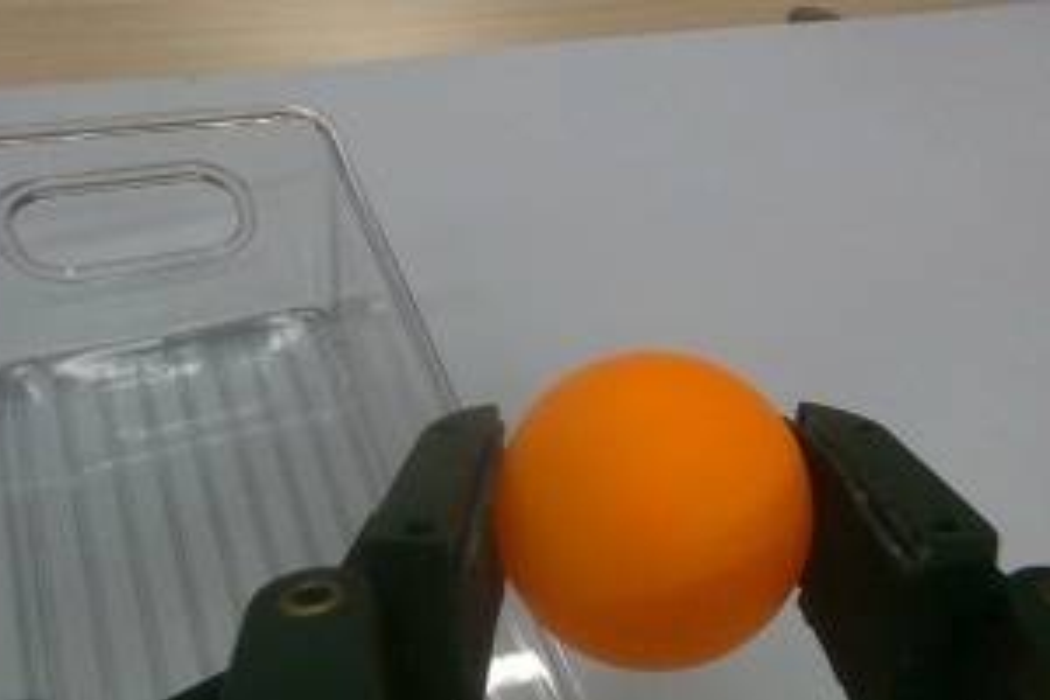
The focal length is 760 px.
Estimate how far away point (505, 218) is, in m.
0.28
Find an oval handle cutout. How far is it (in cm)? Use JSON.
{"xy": [103, 225], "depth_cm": 19.1}
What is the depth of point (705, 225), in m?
0.30
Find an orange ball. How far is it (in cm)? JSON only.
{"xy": [652, 484], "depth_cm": 7.2}
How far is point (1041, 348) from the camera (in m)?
0.31
